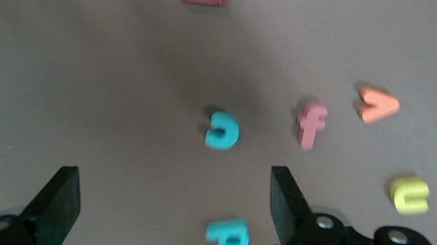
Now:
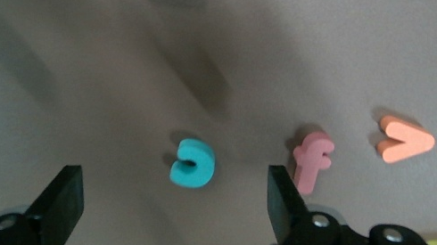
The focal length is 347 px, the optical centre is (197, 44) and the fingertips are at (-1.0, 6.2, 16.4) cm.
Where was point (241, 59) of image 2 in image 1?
[256, 52]
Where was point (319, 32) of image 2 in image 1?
[313, 28]
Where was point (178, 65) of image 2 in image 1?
[209, 58]
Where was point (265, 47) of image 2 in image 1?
[273, 42]
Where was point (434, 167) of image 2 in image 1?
[400, 124]
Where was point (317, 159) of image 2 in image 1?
[315, 122]
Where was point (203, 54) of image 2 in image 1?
[227, 50]
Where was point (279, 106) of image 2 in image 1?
[285, 84]
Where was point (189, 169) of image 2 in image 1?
[220, 135]
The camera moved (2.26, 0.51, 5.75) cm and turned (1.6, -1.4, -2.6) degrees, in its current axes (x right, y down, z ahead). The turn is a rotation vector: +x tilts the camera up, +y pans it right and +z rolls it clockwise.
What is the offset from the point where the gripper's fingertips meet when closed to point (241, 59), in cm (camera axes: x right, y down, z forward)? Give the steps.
In image 1: (256, 52)
Lens distortion: small
Corrected for the turn = (256, 52) rotated by (-1.6, 1.4, 2.6) degrees = (264, 65)
Shift in x = 264 - 241 = 23 px
Pixels from centre = 264 - 197 = 67 px
Depth = (focal length · move right - pixels from centre · move ahead) / shift = (347 · 2.26 - 67 · 5.75) / 23 = (784.22 - 385.25) / 23 = 398.97 / 23 = 17.3 cm
Right of the camera = (x - centre x) · depth / focal length = (241 - 197) · 17.3 / 347 = 2.2 cm
Down from the camera = (y - centre y) · depth / focal length = (59 - 44) · 17.3 / 347 = 0.7 cm
Offset = (right, down, depth) - fingertips = (2.2, 0.7, 17.3) - (-1.0, 6.2, 16.4) = (3.2, -5.5, 0.9) cm
Between the fingers? no
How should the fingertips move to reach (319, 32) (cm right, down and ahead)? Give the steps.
In image 1: (313, 28)
Lens distortion: small
Corrected for the turn = (313, 28) rotated by (-1.6, 1.4, 2.6) degrees = (323, 43)
Shift in y = 43 - 32 = 11 px
Pixels from centre = 43 - 44 = -1 px
Depth = (focal length · move down - pixels from centre · move ahead) / shift = (347 · 0.51 - (-1) · 5.75) / 11 = (176.97 - (-5.75)) / 11 = 182.72 / 11 = 16.6 cm
Right of the camera = (x - centre x) · depth / focal length = (319 - 197) · 16.6 / 347 = 5.8 cm
Down from the camera = (y - centre y) · depth / focal length = (32 - 44) · 16.6 / 347 = -0.6 cm
Offset = (right, down, depth) - fingertips = (5.8, -0.6, 16.6) - (-1.0, 6.2, 16.4) = (6.8, -6.8, 0.2) cm
Between the fingers? no
